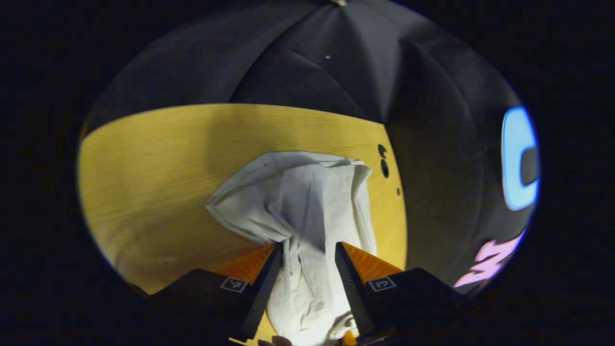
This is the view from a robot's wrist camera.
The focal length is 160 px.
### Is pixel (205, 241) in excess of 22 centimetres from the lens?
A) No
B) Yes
A) No

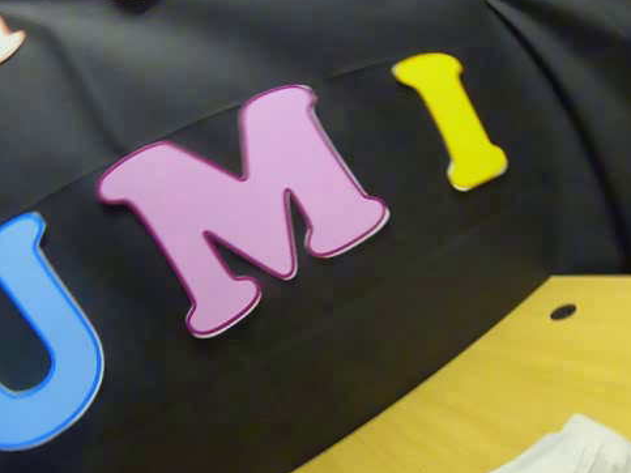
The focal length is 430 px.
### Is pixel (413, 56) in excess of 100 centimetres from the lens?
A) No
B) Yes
A) No

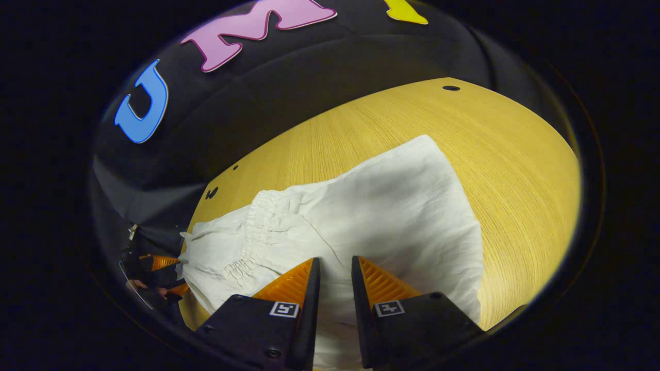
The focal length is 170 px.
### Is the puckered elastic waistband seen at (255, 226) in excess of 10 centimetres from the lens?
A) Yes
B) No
A) Yes

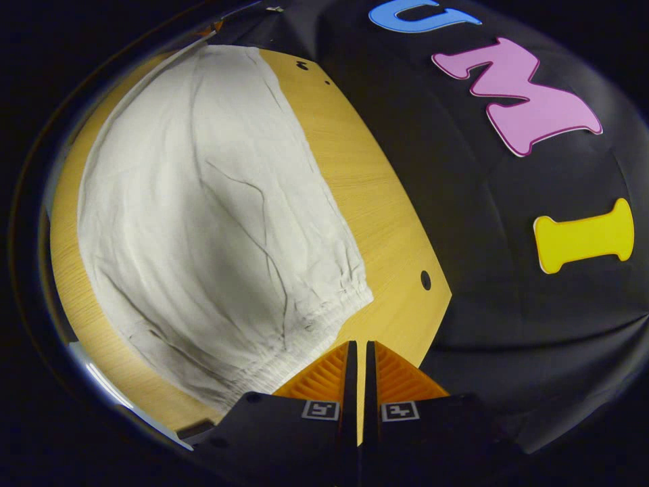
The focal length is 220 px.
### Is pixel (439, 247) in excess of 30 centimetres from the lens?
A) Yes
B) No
A) Yes

